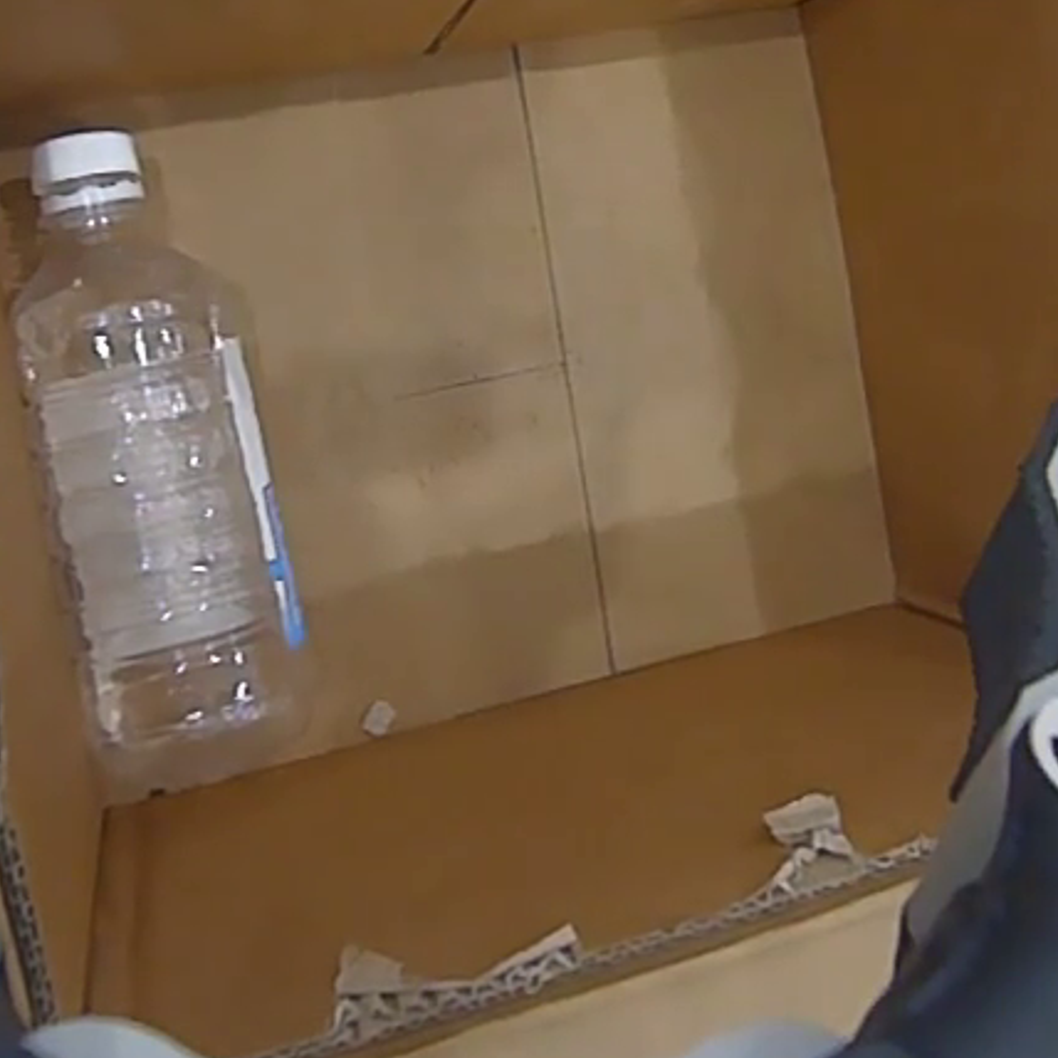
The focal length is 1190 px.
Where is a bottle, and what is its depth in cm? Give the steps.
Position in the image: (129, 339)
Endpoints: (91, 135), (217, 778)
Apparent size = sqrt((217 - 91)**2 + (778 - 135)**2) = 655 px
Physical size ~ 18.3 cm
Depth = focal length * physical size / apparent size = 1190 * 18.3 / 655 = 33.2 cm
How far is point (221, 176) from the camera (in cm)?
38.1
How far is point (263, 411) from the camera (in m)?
0.384
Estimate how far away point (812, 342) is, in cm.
42.9
